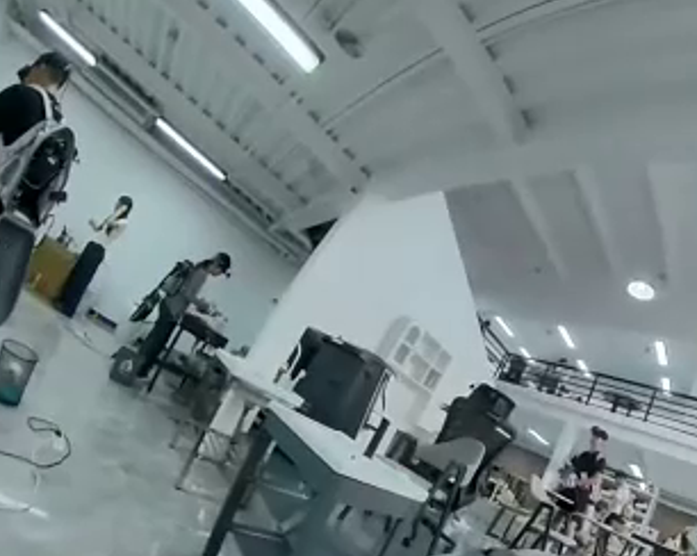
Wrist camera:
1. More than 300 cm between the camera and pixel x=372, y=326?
Yes
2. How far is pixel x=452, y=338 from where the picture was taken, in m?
Depth: 4.805 m.
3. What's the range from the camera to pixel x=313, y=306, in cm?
Pixel x=313, y=306 sits about 305.4 cm away.
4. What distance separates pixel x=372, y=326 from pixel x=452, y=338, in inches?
Around 56.1 in, point to point.
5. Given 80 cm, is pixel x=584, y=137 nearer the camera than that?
No
